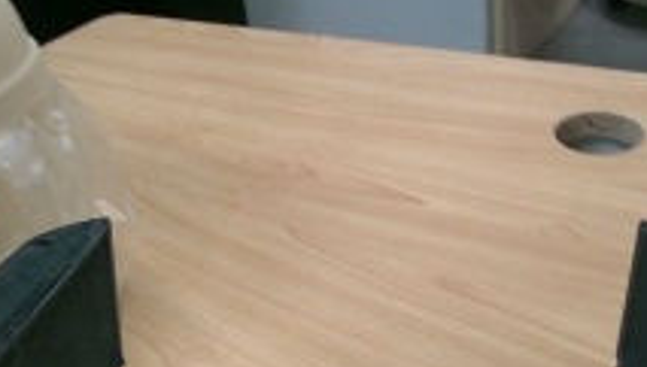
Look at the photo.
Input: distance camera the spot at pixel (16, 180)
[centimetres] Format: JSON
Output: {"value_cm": 24.2}
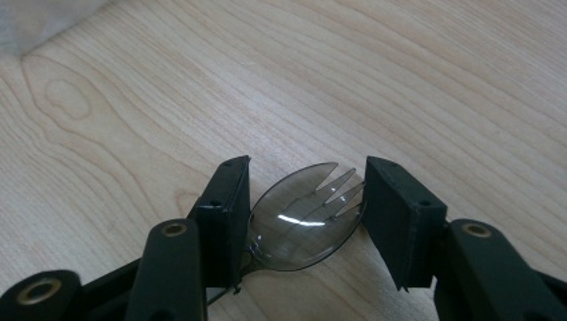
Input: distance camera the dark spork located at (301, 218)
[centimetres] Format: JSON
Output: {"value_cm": 8.7}
